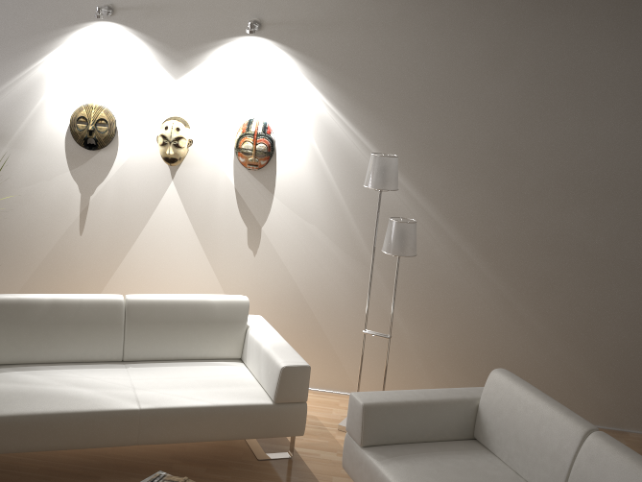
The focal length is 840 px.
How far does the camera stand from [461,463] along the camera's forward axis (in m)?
3.97

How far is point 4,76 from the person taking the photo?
18.0 ft

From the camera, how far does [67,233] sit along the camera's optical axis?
5650 mm

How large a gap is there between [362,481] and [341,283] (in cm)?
177

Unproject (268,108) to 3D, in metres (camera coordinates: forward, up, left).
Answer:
(5.40, 0.86, 0.34)

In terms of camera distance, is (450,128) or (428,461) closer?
(428,461)

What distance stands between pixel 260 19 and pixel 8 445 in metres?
2.90

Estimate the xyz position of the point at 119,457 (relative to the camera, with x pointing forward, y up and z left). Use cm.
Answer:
(452, -112, 106)

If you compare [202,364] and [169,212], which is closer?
[202,364]

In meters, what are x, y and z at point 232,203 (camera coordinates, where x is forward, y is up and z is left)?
(5.54, 0.25, 0.58)

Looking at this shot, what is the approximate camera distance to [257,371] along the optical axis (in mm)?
4727

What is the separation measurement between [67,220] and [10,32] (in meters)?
1.31

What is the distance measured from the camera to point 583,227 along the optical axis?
5.42 metres

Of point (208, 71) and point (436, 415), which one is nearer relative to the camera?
point (436, 415)

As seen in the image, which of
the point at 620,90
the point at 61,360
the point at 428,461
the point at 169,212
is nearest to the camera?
the point at 428,461

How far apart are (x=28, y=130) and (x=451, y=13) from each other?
9.47 feet

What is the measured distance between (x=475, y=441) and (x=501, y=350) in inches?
56.4

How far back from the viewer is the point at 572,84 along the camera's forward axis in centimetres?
525

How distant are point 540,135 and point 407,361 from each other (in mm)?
1706

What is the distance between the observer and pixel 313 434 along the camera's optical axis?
5065 millimetres

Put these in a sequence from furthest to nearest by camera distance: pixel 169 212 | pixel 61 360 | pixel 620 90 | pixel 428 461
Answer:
1. pixel 169 212
2. pixel 620 90
3. pixel 61 360
4. pixel 428 461

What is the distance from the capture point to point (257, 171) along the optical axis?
549cm

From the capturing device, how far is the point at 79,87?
17.9ft
